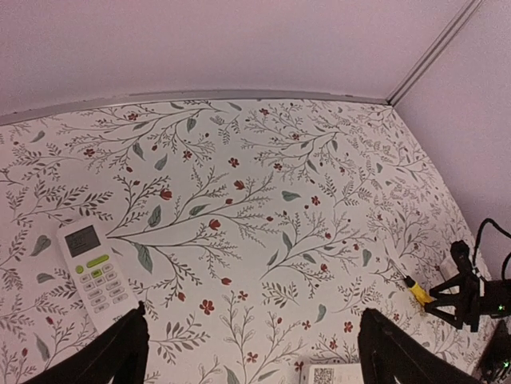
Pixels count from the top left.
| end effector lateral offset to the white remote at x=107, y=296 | Left by 0.151 m |
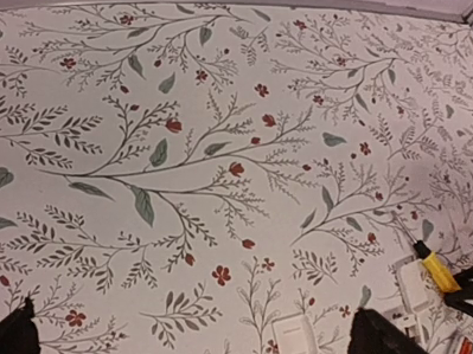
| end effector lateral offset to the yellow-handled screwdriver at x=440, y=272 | Right by 0.272 m |
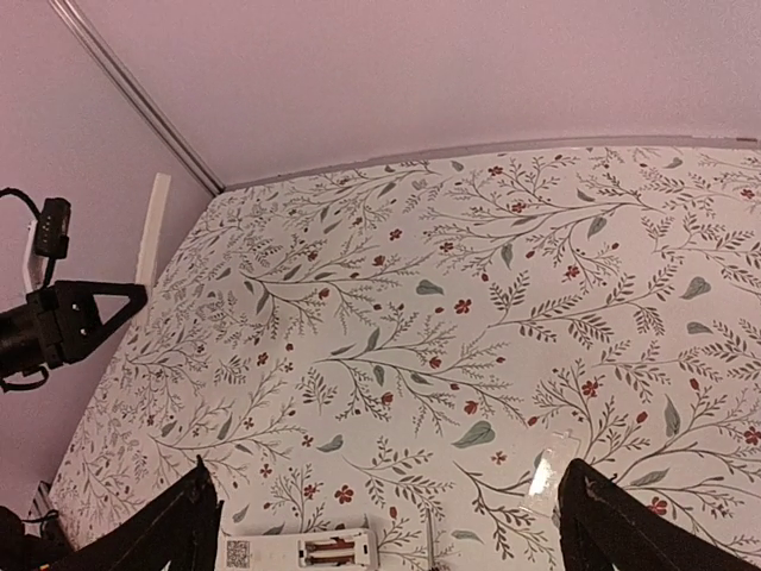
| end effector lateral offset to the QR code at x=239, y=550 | Left by 0.126 m |
